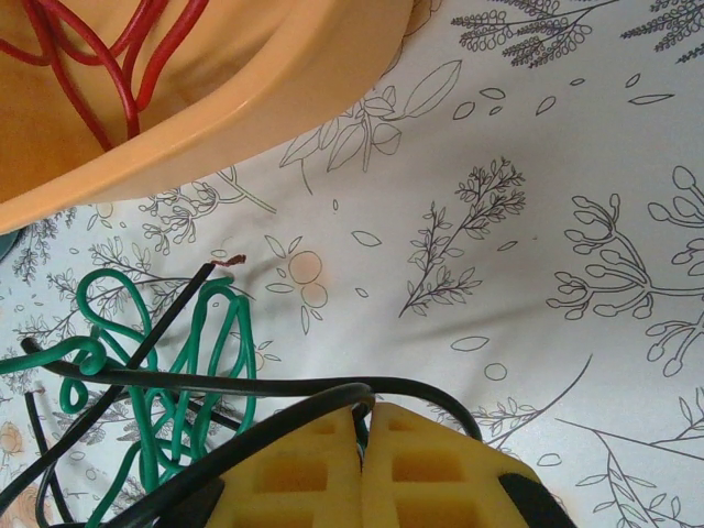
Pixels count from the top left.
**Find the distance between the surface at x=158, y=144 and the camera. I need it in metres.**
0.078

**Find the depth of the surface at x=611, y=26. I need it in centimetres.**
10.6

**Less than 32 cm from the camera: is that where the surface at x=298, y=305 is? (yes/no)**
yes

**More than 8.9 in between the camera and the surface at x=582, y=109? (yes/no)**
no

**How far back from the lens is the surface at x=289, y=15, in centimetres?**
6.7

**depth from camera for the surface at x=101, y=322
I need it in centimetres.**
16.6

